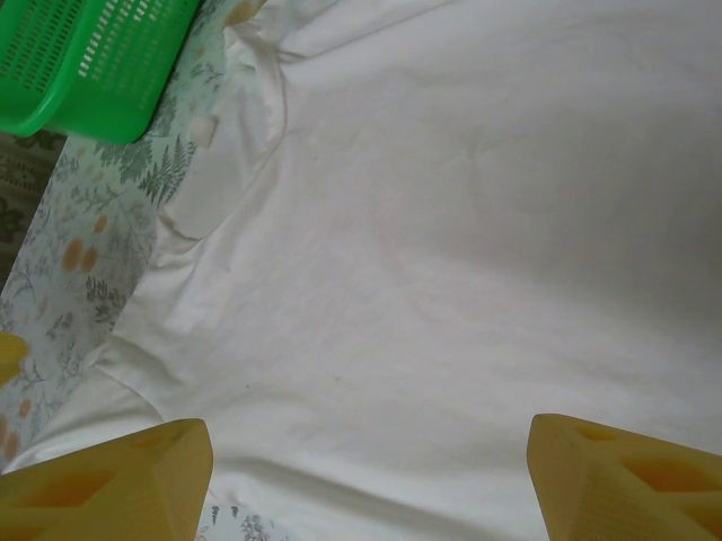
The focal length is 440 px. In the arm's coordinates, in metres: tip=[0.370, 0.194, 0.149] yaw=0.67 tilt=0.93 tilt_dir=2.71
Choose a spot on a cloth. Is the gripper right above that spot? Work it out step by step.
Cloth: at (440, 236)
Going straight down, the gripper lands at: (518, 432)
Offset right in the picture ~ -0.028 m
Offset up in the picture ~ 0.104 m
Picture right, in the arm's axes = (cos(yaw), sin(yaw)) = (cos(0.67), sin(0.67)) = (0.784, 0.621)
Picture up, in the arm's axes = (-sin(yaw), cos(yaw)) = (-0.621, 0.784)
Move = offset right * picture right + offset up * picture up = -0.028 * (0.784, 0.621) + 0.104 * (-0.621, 0.784) = (-0.087, 0.064) m
Target = tip + move = (0.370, 0.194) + (-0.087, 0.064) = (0.283, 0.258) m
Length of the move = sqrt((-0.087)**2 + 0.064**2) = 0.108 m
Lined up (within 0.02 m)? 0.108 >= 0.02, so no
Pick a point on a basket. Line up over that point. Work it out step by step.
Basket: at (86, 64)
Going straight down, the gripper lands at: (518, 432)
Offset right in the picture ~ -0.301 m
Offset up in the picture ~ 0.303 m
Picture right, in the arm's axes = (cos(yaw), sin(yaw)) = (cos(0.67), sin(0.67)) = (0.784, 0.621)
Picture up, in the arm's axes = (-sin(yaw), cos(yaw)) = (-0.621, 0.784)
Move = offset right * picture right + offset up * picture up = -0.301 * (0.784, 0.621) + 0.303 * (-0.621, 0.784) = (-0.424, 0.051) m
Target = tip + move = (0.370, 0.194) + (-0.424, 0.051) = (-0.054, 0.245) m
Length of the move = sqrt((-0.424)**2 + 0.051**2) = 0.427 m
Lined up before moving (within 0.02 m)? 0.427 >= 0.02, so no
